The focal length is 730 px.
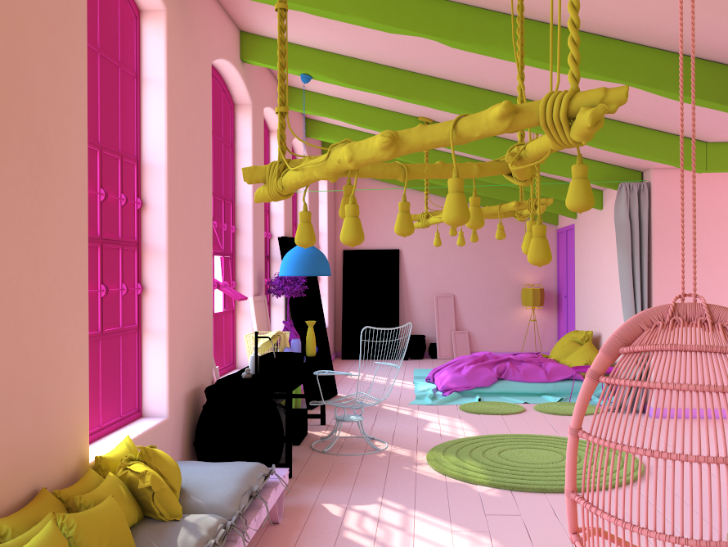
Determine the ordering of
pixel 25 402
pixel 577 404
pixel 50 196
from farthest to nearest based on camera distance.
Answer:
pixel 50 196 → pixel 25 402 → pixel 577 404

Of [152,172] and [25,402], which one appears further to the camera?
[152,172]

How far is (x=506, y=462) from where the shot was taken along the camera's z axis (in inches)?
250

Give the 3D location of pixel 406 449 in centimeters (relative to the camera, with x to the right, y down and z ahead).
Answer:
(42, 171, 705)

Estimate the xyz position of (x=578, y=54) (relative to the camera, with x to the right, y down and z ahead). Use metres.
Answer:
(0.72, -0.74, 2.44)

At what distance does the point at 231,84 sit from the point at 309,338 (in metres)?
2.78

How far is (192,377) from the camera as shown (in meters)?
5.65

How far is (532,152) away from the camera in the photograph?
2892mm

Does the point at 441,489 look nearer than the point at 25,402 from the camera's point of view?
No

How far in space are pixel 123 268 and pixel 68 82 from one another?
4.96ft

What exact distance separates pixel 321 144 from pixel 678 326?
428 inches

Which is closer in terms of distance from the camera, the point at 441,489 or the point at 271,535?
the point at 271,535

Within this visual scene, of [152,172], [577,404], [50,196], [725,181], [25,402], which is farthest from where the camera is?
[725,181]

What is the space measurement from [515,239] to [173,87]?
34.0ft

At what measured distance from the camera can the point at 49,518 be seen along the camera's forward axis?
9.77ft

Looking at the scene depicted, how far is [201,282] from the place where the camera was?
589 centimetres

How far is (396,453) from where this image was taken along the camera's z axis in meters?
6.92

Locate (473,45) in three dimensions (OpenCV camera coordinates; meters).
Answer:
(0.75, -1.57, 5.00)

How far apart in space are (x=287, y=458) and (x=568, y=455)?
12.9 ft

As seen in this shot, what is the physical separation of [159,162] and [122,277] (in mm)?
880

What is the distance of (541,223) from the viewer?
3015 millimetres

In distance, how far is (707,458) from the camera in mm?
2248

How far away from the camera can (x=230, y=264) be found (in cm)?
763
